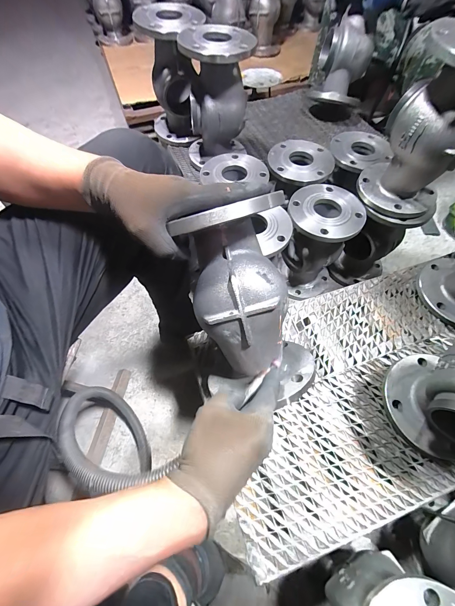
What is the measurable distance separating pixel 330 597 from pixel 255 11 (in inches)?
76.93

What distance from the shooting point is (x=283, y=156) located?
2.328 feet

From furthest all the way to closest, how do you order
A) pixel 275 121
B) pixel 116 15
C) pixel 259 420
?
pixel 116 15, pixel 275 121, pixel 259 420

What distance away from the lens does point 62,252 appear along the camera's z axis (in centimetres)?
37.5

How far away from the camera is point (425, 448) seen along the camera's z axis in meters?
0.441

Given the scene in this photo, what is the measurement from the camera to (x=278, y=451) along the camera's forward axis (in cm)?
45.4

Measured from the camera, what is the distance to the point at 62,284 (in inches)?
15.16

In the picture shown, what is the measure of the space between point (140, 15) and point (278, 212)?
0.575m

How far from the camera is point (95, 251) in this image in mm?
379

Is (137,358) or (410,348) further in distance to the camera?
(137,358)

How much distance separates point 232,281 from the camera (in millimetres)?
324

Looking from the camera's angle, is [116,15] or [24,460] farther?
[116,15]

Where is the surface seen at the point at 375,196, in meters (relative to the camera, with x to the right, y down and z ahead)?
(0.346, -0.247, 0.618)

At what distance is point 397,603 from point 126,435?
1.839 feet

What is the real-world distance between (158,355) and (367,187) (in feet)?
2.242

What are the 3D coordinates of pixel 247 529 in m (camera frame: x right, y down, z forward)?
(0.031, 0.342, 0.403)

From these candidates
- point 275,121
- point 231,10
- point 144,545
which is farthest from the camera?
point 231,10

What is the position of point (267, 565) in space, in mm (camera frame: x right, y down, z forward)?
(57, 375, 381)

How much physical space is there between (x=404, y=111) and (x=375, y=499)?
70.2 cm

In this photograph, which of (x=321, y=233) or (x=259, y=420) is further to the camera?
(x=321, y=233)

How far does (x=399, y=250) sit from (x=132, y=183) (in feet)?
3.098

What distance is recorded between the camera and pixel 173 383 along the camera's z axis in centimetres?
70.1

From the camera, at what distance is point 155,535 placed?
0.207 m
